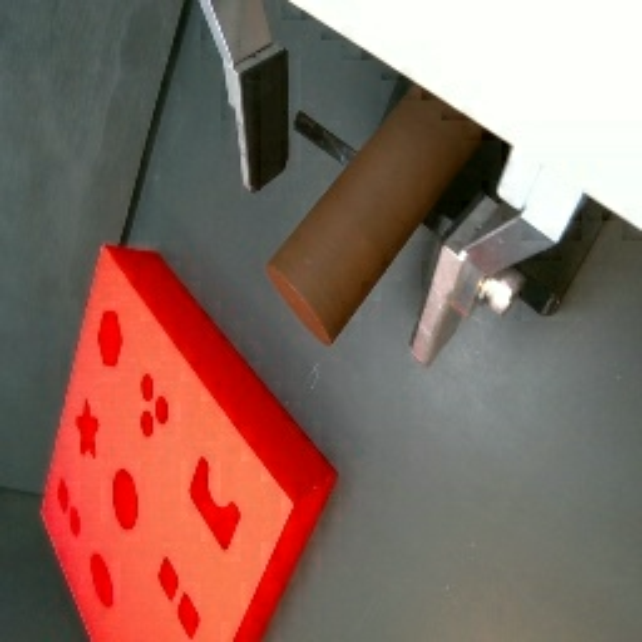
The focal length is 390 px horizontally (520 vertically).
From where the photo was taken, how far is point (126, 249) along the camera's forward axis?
334 millimetres

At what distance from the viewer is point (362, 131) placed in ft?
0.802

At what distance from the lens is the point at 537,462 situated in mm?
193

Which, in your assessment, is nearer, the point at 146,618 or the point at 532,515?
the point at 532,515

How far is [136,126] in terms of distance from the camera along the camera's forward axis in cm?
34.9

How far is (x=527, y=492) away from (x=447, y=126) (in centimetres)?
14.1

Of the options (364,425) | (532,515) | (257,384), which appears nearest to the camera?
(532,515)

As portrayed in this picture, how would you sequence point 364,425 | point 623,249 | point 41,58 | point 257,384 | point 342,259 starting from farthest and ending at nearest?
point 41,58, point 257,384, point 364,425, point 623,249, point 342,259

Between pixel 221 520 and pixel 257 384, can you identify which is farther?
pixel 257 384

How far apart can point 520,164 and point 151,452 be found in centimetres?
27.3

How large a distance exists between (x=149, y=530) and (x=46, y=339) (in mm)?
216

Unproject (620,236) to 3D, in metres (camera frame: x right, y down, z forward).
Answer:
(0.138, -0.029, 0.174)

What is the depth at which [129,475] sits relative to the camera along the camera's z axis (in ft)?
1.058

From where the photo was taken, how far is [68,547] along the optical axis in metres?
0.357

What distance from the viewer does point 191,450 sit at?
26.0 centimetres

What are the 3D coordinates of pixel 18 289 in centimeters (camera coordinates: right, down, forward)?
(-28.7, -2.5, 37.9)

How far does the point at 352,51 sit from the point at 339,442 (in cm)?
18.8

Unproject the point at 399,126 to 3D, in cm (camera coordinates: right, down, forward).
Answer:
(3.3, -5.7, 15.0)

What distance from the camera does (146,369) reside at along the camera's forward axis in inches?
11.28

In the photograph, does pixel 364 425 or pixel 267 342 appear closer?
pixel 364 425

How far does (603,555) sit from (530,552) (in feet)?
0.098

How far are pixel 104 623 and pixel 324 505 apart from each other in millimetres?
216

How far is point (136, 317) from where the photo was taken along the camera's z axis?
29.3 cm
